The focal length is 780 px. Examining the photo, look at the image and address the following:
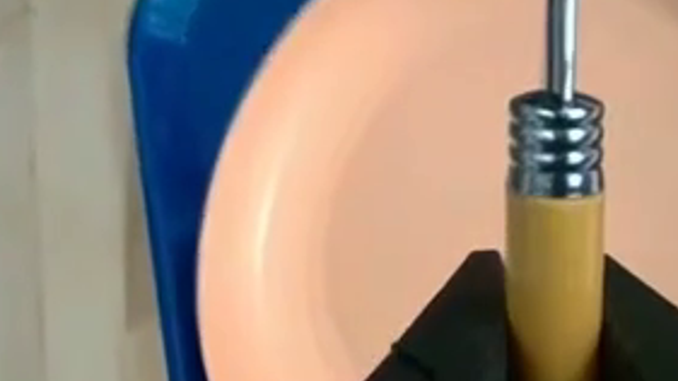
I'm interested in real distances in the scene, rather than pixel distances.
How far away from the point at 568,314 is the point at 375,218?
230 mm

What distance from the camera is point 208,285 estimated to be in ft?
1.00

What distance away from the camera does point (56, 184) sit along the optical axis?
445 millimetres

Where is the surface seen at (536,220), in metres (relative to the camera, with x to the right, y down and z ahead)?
(0.021, 0.003, 0.081)

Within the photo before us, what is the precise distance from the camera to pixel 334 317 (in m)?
0.30

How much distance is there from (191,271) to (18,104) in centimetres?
21.9

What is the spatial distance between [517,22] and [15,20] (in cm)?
36.0

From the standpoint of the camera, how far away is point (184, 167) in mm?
369

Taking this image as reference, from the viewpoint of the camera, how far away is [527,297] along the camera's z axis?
0.264ft

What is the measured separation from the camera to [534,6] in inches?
11.69

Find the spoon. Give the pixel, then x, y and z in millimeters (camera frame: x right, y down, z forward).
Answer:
(558, 198), at (23, 1, 80)

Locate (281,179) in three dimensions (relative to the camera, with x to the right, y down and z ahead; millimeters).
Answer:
(-22, -5, 321)

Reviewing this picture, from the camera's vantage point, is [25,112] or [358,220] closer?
[358,220]

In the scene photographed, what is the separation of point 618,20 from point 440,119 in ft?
0.26

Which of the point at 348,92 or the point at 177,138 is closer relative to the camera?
the point at 348,92

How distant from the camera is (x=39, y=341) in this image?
0.41 meters

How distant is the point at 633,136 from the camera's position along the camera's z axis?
26.3 cm
